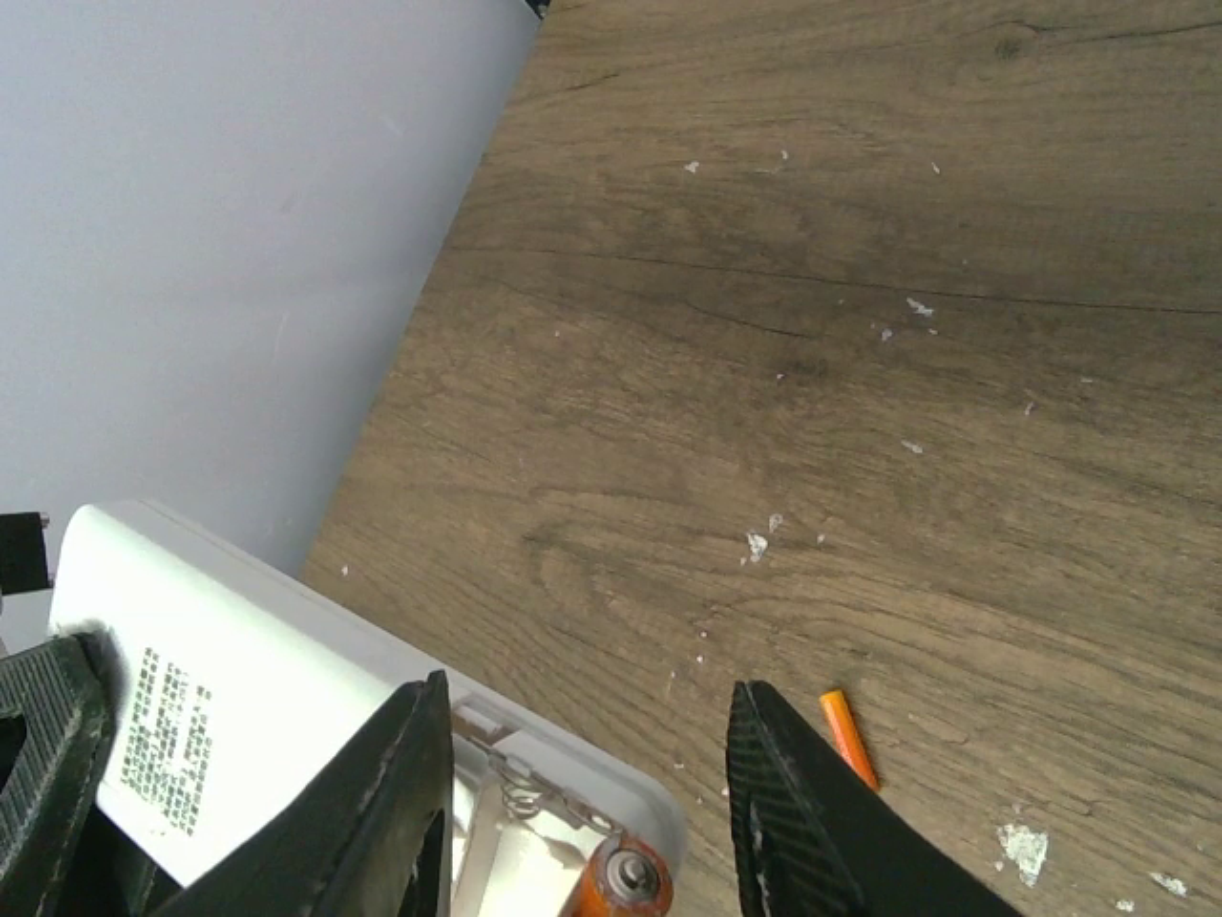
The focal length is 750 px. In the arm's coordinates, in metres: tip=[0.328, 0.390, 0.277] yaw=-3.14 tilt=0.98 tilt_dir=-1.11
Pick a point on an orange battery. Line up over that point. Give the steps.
Orange battery: at (846, 726)
Where the gripper would land: (976, 761)
Offset right in the picture ≈ -0.047 m
Offset up in the picture ≈ 0.014 m
Picture right, in the arm's axes = (cos(yaw), sin(yaw)) = (cos(-3.14), sin(-3.14)) = (-1.000, -0.002)
Picture up, in the arm's axes = (-sin(yaw), cos(yaw)) = (0.002, -1.000)
Move = offset right × picture right + offset up × picture up = -0.047 × (-1.000, -0.002) + 0.014 × (0.002, -1.000) = (0.047, -0.014) m
Goal = tip + move = (0.328, 0.390) + (0.047, -0.014) = (0.375, 0.376) m
Distance to move = √(0.047² + (-0.014)²) = 0.049 m
Lined up before the move (within 0.02 m)? 0.049 ≥ 0.02, so no
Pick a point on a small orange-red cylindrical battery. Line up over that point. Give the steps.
Small orange-red cylindrical battery: at (625, 879)
Where the gripper would land: (976, 761)
Offset right in the picture ≈ 0.001 m
Offset up in the picture ≈ -0.017 m
Picture right, in the arm's axes = (cos(yaw), sin(yaw)) = (cos(-3.14), sin(-3.14)) = (-1.000, -0.002)
Picture up, in the arm's axes = (-sin(yaw), cos(yaw)) = (0.002, -1.000)
Move = offset right × picture right + offset up × picture up = 0.001 × (-1.000, -0.002) + (-0.017) × (0.002, -1.000) = (-0.001, 0.017) m
Goal = tip + move = (0.328, 0.390) + (-0.001, 0.017) = (0.327, 0.407) m
Distance to move = √((-0.001)² + 0.017²) = 0.017 m
Lined up before the move (within 0.02 m)? 0.017 < 0.02, so yes
